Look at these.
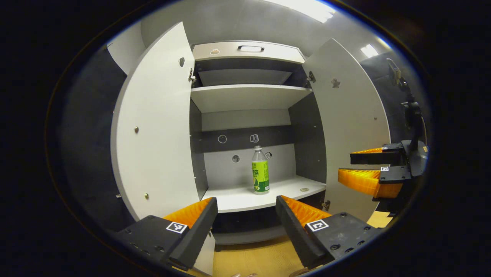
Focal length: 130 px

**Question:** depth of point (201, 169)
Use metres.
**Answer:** It's about 0.504 m away.

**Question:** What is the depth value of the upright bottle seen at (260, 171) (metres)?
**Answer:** That's 0.450 m.

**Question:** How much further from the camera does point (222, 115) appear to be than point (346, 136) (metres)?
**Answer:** Around 0.349 m deeper.

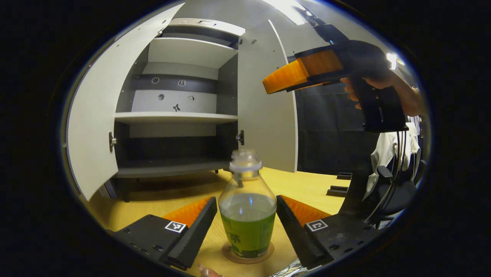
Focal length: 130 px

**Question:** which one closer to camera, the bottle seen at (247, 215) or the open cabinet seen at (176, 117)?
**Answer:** The bottle is the nearer one.

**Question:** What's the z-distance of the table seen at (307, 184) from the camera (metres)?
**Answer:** About 0.475 m from the camera.

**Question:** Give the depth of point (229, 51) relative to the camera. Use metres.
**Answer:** Roughly 0.521 m from the viewpoint.

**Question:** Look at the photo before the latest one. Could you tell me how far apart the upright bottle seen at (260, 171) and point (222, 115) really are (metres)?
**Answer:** Around 0.389 m.

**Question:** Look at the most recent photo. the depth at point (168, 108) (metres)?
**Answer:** Roughly 0.565 m from the viewpoint.

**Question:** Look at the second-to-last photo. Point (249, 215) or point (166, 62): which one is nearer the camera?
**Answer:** point (166, 62)

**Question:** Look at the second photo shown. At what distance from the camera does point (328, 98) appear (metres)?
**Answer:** Close to 0.874 m.

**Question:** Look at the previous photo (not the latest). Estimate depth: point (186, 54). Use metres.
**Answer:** I'd estimate 0.263 m.

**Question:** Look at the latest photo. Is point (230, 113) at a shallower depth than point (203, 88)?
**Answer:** yes

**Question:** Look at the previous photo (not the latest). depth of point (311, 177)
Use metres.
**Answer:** That's 0.513 m.

